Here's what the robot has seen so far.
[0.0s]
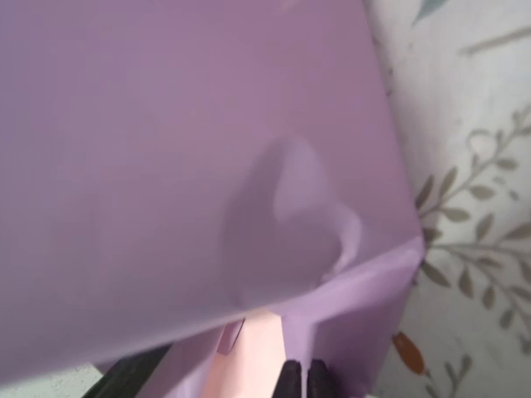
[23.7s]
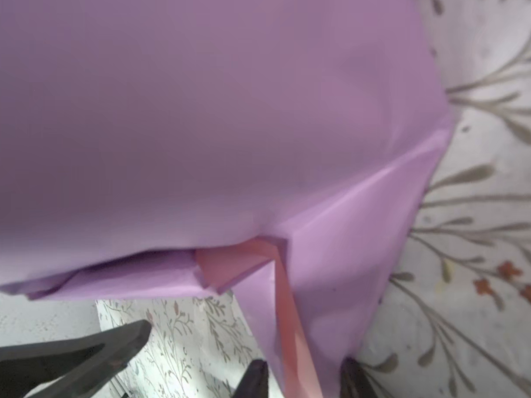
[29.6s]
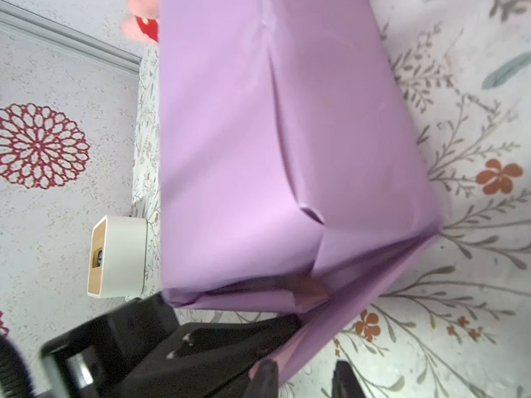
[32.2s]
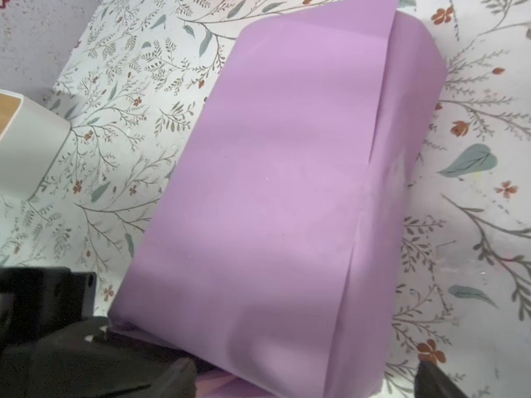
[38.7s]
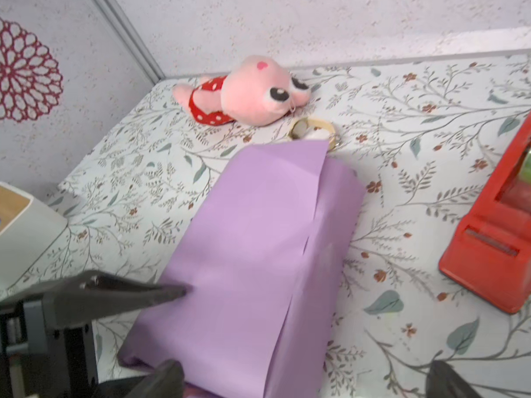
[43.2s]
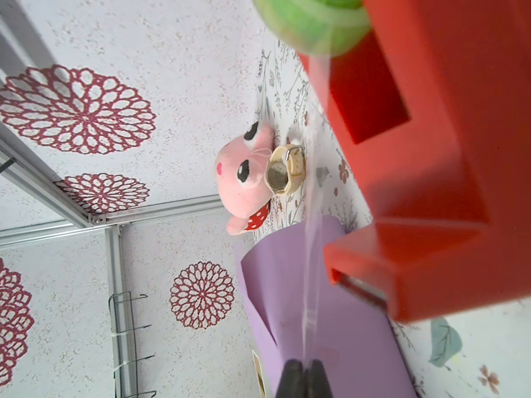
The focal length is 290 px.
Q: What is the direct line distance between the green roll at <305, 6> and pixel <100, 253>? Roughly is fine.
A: About 904mm
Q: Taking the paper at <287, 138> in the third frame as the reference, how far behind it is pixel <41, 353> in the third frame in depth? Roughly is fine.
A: About 41mm
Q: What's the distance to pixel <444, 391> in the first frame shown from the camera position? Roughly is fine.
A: About 56mm
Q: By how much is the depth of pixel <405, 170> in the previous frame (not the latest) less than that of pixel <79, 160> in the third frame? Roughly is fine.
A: 401mm
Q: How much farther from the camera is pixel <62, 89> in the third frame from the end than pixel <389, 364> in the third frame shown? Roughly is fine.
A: 417mm
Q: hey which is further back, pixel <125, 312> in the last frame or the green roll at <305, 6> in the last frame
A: Pixel <125, 312> in the last frame
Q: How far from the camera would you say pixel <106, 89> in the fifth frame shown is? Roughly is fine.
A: About 768mm
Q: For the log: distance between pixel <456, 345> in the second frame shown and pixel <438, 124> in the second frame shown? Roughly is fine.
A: About 49mm
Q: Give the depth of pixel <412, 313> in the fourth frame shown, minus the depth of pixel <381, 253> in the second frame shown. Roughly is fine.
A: 88mm
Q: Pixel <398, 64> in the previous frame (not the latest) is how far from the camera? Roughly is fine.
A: About 431mm
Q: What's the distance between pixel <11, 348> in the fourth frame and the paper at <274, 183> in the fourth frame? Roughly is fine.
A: About 122mm
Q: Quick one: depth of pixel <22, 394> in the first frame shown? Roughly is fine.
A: About 550mm
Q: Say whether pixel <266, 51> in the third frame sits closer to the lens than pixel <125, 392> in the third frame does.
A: Yes
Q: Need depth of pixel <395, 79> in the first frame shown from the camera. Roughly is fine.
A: About 70mm
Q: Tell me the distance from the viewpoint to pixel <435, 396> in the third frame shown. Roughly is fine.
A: About 111mm
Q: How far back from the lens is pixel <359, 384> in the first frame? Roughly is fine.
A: About 77mm
